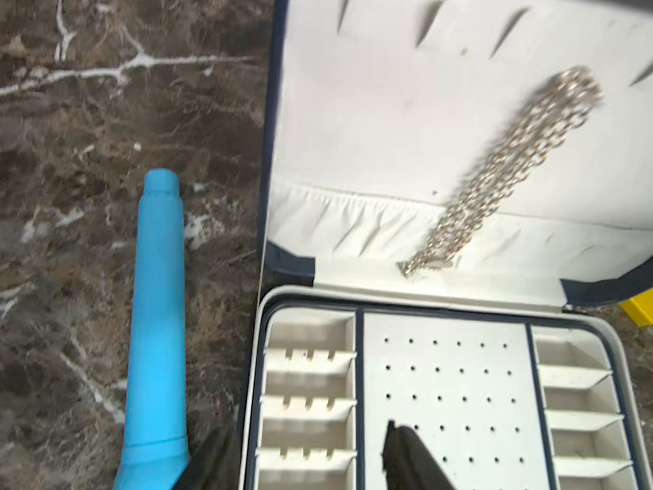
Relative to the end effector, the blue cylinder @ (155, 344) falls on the left.
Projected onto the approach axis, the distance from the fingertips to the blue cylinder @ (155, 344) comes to 0.11 meters.
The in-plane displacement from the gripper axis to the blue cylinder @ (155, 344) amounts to 0.10 meters left and 0.07 meters down.
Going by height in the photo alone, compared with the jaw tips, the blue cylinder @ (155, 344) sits higher.
